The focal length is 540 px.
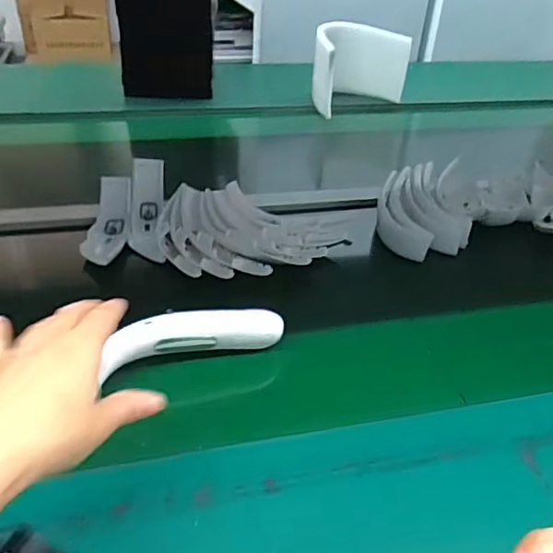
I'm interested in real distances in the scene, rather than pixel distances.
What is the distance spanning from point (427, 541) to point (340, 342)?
0.791 feet

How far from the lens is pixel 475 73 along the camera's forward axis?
5.037 feet

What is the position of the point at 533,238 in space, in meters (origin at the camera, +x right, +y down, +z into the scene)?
(0.364, -0.054, 0.764)

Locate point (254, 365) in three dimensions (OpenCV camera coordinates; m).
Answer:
(-0.023, 0.095, 0.576)

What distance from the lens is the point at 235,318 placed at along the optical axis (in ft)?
1.72

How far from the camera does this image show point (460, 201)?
0.81m

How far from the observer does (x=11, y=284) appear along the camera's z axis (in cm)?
130.9

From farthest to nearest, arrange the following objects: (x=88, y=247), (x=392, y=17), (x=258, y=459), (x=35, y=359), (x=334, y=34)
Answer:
1. (x=392, y=17)
2. (x=334, y=34)
3. (x=88, y=247)
4. (x=258, y=459)
5. (x=35, y=359)

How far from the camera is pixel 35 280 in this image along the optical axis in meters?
1.34

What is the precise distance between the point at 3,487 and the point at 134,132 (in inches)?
42.21

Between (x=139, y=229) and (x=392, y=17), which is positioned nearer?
(x=139, y=229)

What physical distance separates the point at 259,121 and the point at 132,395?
49.99 inches

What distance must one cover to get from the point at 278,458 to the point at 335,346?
0.17 meters

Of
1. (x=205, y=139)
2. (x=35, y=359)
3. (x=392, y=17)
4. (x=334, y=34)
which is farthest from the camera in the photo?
(x=392, y=17)

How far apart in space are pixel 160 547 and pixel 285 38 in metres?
1.33

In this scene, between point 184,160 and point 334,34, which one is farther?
point 184,160

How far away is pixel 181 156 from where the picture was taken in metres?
1.23

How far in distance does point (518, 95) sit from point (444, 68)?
0.759 ft

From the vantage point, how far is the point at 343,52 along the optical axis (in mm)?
1122

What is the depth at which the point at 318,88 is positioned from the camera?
3.631 ft

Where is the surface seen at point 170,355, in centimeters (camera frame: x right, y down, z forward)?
(-10.2, 7.6, 51.9)

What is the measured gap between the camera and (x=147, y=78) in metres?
1.14
